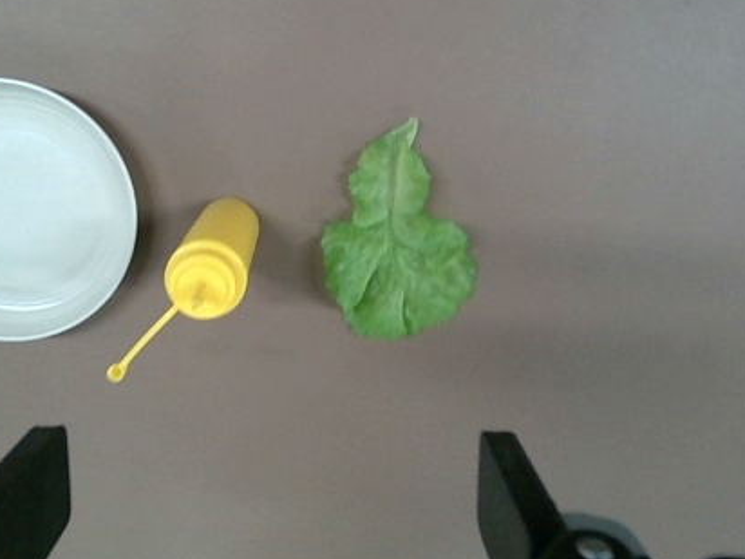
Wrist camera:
If a tool sweeps the leaf leftward in the camera image, does the leaf get closer to the yellow squeeze bottle near (207, 270)? Answer: yes
If a text caption were centered exactly between the yellow squeeze bottle near (207, 270) and the leaf, on which side of the caption would the leaf be: left or right? Answer: right
